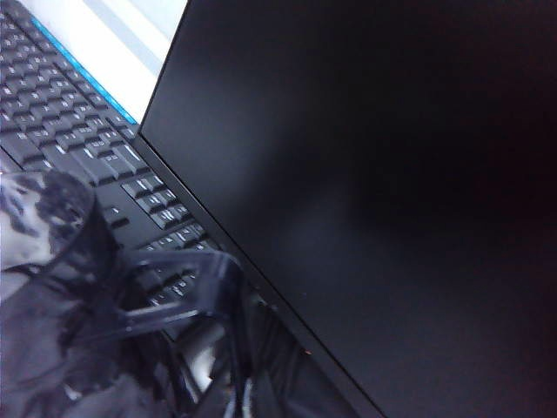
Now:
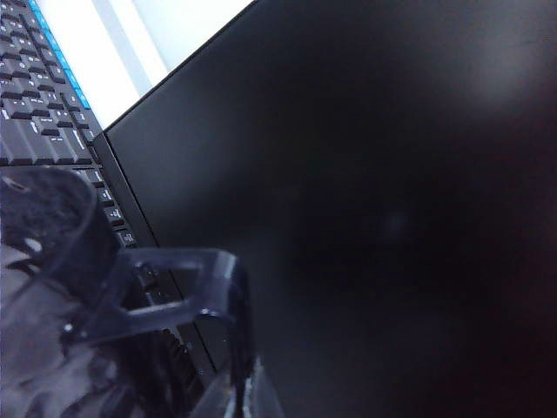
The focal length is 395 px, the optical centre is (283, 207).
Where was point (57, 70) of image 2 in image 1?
[97, 98]
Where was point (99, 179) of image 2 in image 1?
[161, 183]
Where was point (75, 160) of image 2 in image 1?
[134, 172]
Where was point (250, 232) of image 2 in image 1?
[294, 176]
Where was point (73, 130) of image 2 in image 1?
[125, 145]
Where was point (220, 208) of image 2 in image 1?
[259, 163]
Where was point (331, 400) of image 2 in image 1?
[435, 327]
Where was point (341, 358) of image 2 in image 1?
[431, 278]
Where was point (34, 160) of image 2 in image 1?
[97, 182]
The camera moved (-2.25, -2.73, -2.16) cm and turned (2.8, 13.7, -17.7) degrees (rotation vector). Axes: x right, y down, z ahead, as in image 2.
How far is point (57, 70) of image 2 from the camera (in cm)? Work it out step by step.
In image 1: (97, 98)
Lens distortion: small
With the camera's turn undone = (97, 98) rotated by (-2.8, -13.7, 17.7) degrees = (18, 31)
Shift in x = 18 - 57 = -39 px
Pixels from centre = 18 - 283 = -265 px
Depth = (focal length * move right - pixels from centre * move ahead) / shift = (395 * (-2.25) - (-265) * (-2.16)) / (-39) = (-888.75 - 572.4) / (-39) = -1461.15 / (-39) = 37.5 cm
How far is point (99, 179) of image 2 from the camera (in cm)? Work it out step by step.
In image 1: (161, 183)
Lens distortion: small
With the camera's turn undone = (161, 183) rotated by (-2.8, -13.7, 17.7) degrees = (61, 145)
Shift in x = 61 - 99 = -38 px
Pixels from centre = 61 - 283 = -222 px
Depth = (focal length * move right - pixels from centre * move ahead) / shift = (395 * (-2.25) - (-222) * (-2.16)) / (-38) = (-888.75 - 479.52) / (-38) = -1368.27 / (-38) = 36.0 cm
